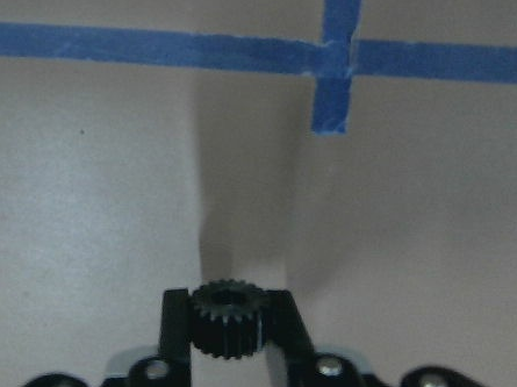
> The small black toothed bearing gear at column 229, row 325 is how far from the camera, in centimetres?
The distance between the lens and the small black toothed bearing gear at column 229, row 325 is 13.5 centimetres.
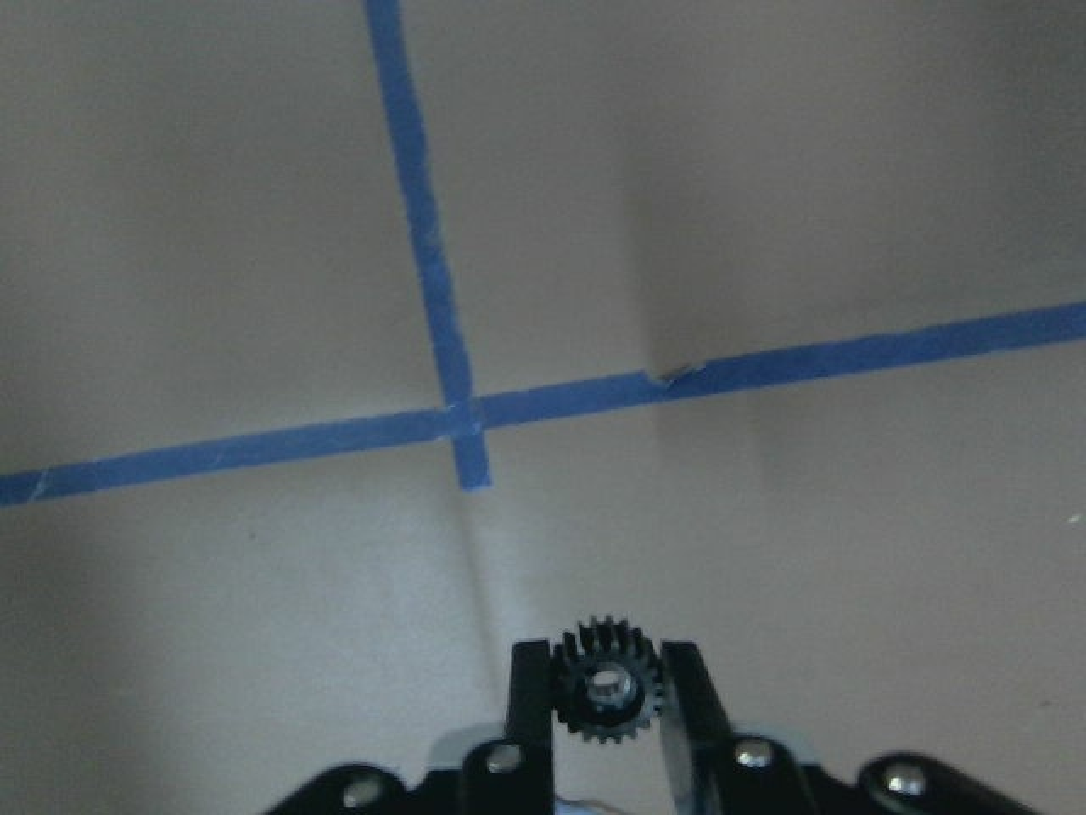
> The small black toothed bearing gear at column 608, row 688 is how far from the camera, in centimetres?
The distance between the lens and the small black toothed bearing gear at column 608, row 688 is 14.6 centimetres.
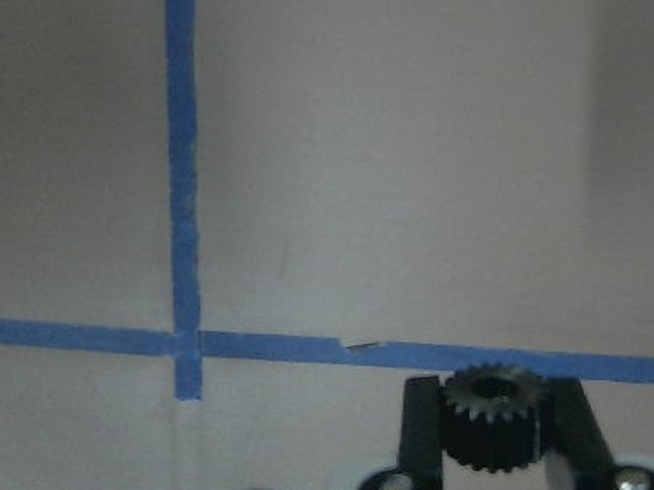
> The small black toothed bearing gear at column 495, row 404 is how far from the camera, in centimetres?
The distance between the lens and the small black toothed bearing gear at column 495, row 404 is 14.2 centimetres.
